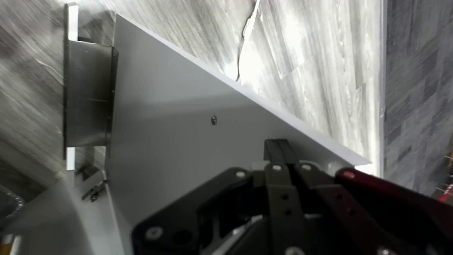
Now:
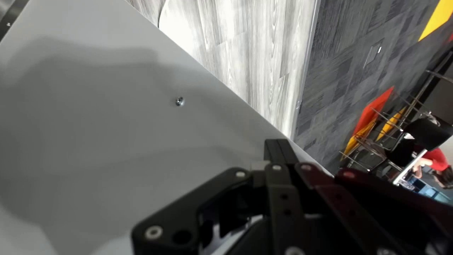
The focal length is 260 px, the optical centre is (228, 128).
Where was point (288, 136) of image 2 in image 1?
[377, 146]
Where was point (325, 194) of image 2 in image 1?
on the gripper
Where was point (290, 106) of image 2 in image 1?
[372, 115]
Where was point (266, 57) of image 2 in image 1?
[339, 72]
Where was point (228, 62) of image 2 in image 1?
[301, 86]
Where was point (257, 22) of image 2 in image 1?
[324, 43]
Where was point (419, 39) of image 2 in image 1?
out of view
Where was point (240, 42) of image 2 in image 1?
[311, 65]
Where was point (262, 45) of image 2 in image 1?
[332, 62]
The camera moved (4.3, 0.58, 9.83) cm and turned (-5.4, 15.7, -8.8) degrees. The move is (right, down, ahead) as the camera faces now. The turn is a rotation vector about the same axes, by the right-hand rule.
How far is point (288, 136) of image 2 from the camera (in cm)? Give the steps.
Same point in image 1: (377, 146)
Lens distortion: small
Corrected for the turn = (377, 146) rotated by (5.4, -15.7, 8.8) degrees = (291, 136)
Disparity in x = 291 - 288 = 3 px, too small to triangulate
Estimated depth ~ 215.3 cm
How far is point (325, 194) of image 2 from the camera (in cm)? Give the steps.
Same point in image 1: it moves with the camera, so can't triangulate
Estimated depth ~ 9.9 cm
